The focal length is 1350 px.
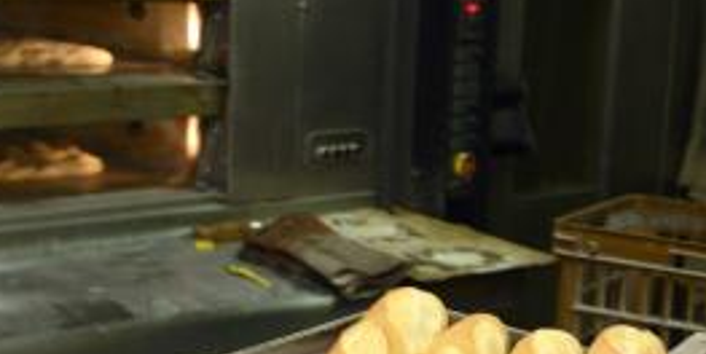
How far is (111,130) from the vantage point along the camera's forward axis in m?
3.10

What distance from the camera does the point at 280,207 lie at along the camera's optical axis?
3.07 meters

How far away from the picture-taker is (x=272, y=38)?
302 cm

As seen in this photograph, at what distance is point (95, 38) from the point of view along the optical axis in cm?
312

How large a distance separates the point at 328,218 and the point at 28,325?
87cm

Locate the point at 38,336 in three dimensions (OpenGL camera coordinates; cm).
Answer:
(-51, -26, -231)

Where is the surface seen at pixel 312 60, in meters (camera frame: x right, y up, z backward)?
(-0.09, 0.26, -3.10)

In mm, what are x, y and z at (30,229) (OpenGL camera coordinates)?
(-626, -102, -2773)

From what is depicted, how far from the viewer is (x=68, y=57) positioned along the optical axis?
9.49ft

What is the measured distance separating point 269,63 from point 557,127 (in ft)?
3.65

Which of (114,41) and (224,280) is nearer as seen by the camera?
(224,280)

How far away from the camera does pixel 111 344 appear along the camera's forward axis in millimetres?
2363

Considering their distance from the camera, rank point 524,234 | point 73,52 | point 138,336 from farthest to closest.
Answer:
1. point 524,234
2. point 73,52
3. point 138,336

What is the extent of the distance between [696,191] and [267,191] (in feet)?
5.41

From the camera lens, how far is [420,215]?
124 inches

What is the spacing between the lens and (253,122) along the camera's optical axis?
3.03m

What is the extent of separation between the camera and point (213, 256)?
9.23 feet

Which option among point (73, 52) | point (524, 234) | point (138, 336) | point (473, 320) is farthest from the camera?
point (524, 234)

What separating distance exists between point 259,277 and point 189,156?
0.53 metres

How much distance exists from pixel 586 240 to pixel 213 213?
2.76 feet

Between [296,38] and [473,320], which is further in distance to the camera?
[296,38]

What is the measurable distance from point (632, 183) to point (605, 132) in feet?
0.68
